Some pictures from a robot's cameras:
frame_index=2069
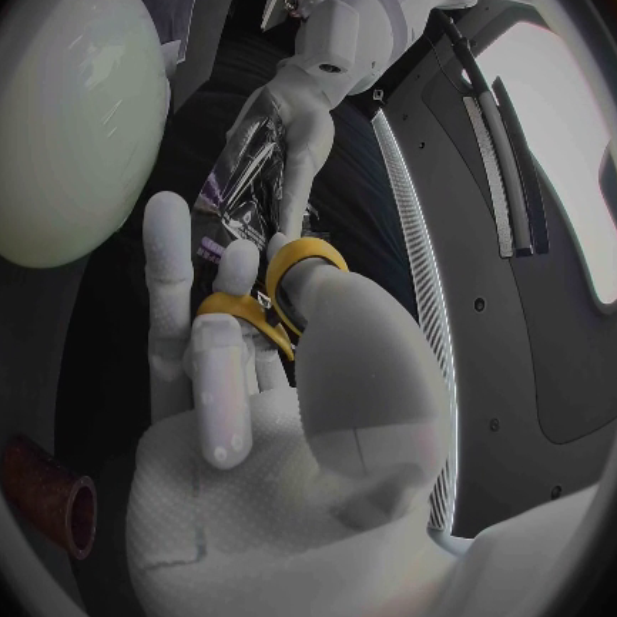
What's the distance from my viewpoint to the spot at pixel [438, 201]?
~132.4 cm
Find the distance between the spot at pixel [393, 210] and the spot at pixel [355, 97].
~144.3 cm
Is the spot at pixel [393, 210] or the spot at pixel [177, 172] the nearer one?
the spot at pixel [177, 172]
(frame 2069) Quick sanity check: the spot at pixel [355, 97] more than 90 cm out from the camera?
yep
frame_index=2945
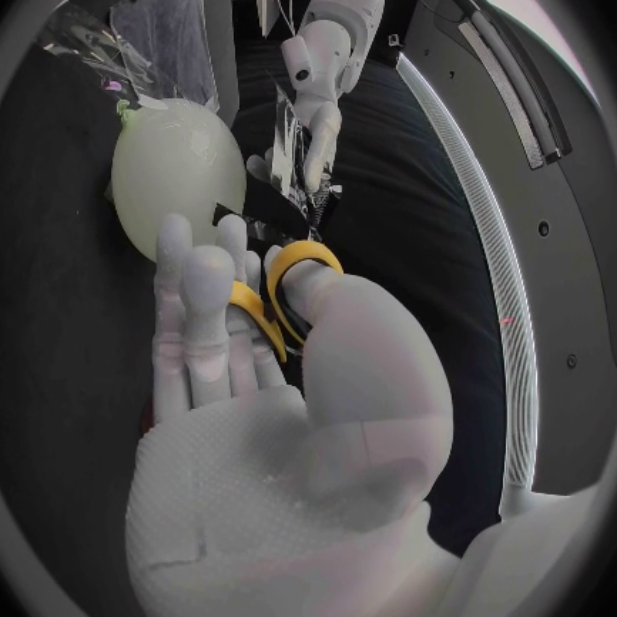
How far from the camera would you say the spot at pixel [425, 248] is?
~100.8 cm
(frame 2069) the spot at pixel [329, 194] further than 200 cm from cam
nope
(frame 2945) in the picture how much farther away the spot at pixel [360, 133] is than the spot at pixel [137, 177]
~100.9 cm
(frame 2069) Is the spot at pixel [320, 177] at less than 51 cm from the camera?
nope
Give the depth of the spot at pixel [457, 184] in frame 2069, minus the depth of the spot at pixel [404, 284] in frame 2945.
24.8 cm
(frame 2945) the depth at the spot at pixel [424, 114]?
~138.7 cm
